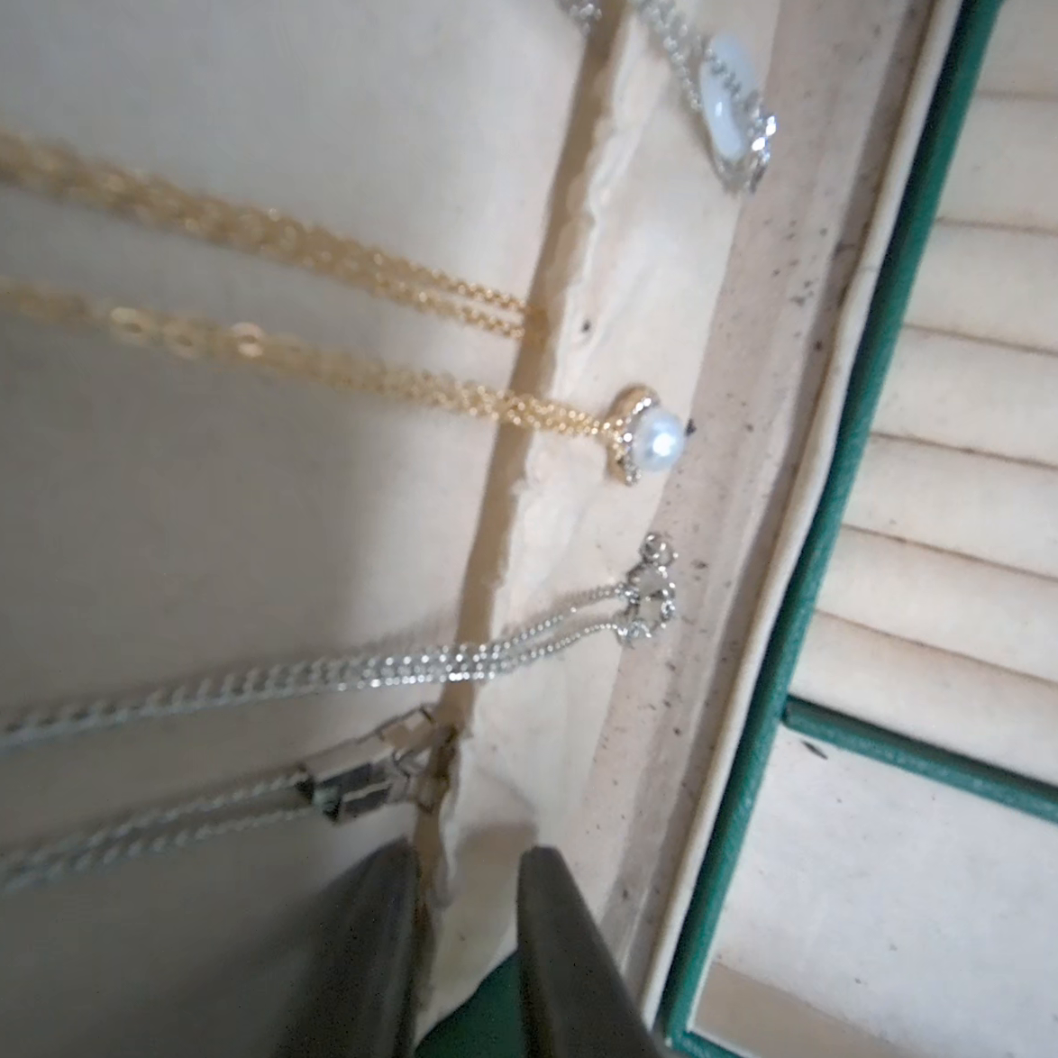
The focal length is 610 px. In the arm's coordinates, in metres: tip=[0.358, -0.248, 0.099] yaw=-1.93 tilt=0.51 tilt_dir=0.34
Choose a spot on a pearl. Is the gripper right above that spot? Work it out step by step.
Pearl: pixel (656, 448)
Where the gripper would land: (465, 879)
Error right in the picture ≈ 0.026 m
Error up in the picture ≈ 0.063 m
Picture right, in the arm's axes = (cos(yaw), sin(yaw)) = (cos(-1.93), sin(-1.93)) = (-0.352, -0.936)
Picture up, in the arm's axes = (-sin(yaw), cos(yaw)) = (0.936, -0.352)
Move = error right · picture right + error up · picture up = 0.026 · (-0.352, -0.936) + 0.063 · (0.936, -0.352) = (0.050, -0.047) m
Target = tip + move = (0.358, -0.248) + (0.050, -0.047) = (0.408, -0.295) m
Length of the move = √(0.050² + (-0.047)²) = 0.069 m
Lined up (within 0.02 m)? 0.069 ≥ 0.02, so no
